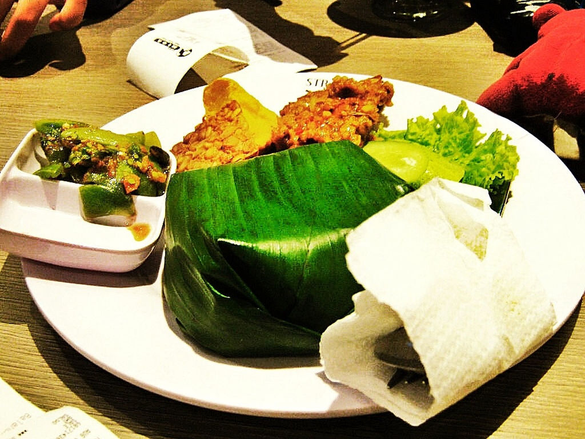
(1) How far from the camera would you say the paper napkin sleeve is? I need it in inches.
Solution: 12.8 inches
(2) Guess how far the curly green lettuce leaf @ x=464, y=146 is from the lens. I need it in inches.
Solution: 19.3 inches
(3) How far off is point x=61, y=312 from whoever took this picture? I need it in inches.
Solution: 15.4 inches
(4) Does the banana leaf wrap or point x=188, y=150 sit farther from the camera?
Solution: Point x=188, y=150
(5) what depth is point x=160, y=123 at
I need it in inches.
Solution: 21.1 inches
(6) What's the z-distance of point x=67, y=110 from the camera? I need it in inches.
Solution: 23.8 inches
